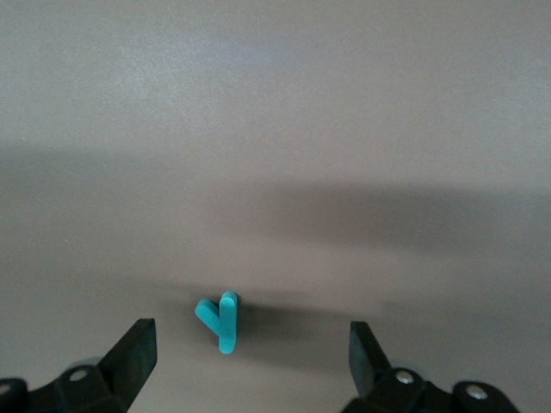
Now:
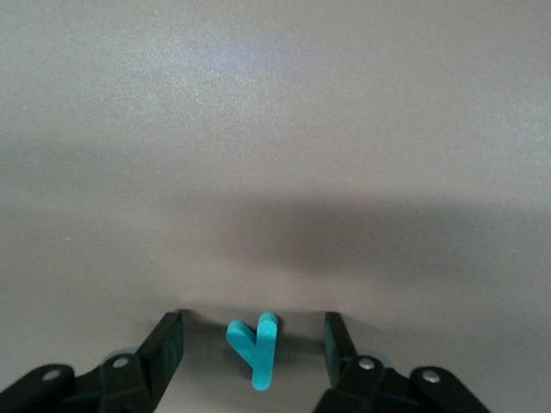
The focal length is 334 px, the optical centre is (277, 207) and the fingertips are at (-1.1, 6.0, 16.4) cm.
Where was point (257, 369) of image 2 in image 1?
[223, 337]
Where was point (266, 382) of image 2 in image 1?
[231, 346]
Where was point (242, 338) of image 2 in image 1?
[209, 313]
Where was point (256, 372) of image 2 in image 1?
[221, 340]
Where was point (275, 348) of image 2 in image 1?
[236, 317]
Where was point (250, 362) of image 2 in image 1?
[216, 332]
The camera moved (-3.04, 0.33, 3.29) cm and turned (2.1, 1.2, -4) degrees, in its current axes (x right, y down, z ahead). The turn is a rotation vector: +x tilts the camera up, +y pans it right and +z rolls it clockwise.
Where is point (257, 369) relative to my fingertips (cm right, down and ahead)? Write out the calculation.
Match in image 1: (223, 337)
Lens distortion: small
Without the rotation = (223, 337) rotated by (-2.1, -1.2, 4) degrees = (205, 347)
Parallax in x = 205 − 257 = -52 px
Pixels from centre = 205 − 277 = -72 px
Depth = (focal length × move right − pixels from centre × move ahead) / parallax = (334 × (-3.04) − (-72) × 3.29) / (-52) = (-1015.36 − (-236.88)) / (-52) = -778.48 / (-52) = 15.0 cm
Right of the camera = (x − centre x) × depth / focal length = (257 − 277) × 15.0 / 334 = -0.9 cm
Down from the camera = (y − centre y) × depth / focal length = (369 − 207) × 15.0 / 334 = 7.3 cm
From the fingertips = (right, down, depth) − fingertips = (-0.9, 7.3, 15.0) − (-1.1, 6.0, 16.4) = (0.2, 1.3, -1.4) cm
Between the fingers? maybe
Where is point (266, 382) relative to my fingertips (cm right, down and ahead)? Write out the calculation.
Match in image 1: (231, 346)
Lens distortion: small
Without the rotation = (231, 346) rotated by (-2.1, -1.2, 4) degrees = (213, 357)
Parallax in x = 213 − 266 = -53 px
Pixels from centre = 213 − 277 = -64 px
Depth = (focal length × move right − pixels from centre × move ahead) / parallax = (334 × (-3.04) − (-64) × 3.29) / (-53) = (-1015.36 − (-210.56)) / (-53) = -804.8 / (-53) = 15.2 cm
Right of the camera = (x − centre x) × depth / focal length = (266 − 277) × 15.2 / 334 = -0.5 cm
Down from the camera = (y − centre y) × depth / focal length = (382 − 207) × 15.2 / 334 = 8.0 cm
From the fingertips = (right, down, depth) − fingertips = (-0.5, 8.0, 15.2) − (-1.1, 6.0, 16.4) = (0.6, 2.0, -1.2) cm
Between the fingers? no
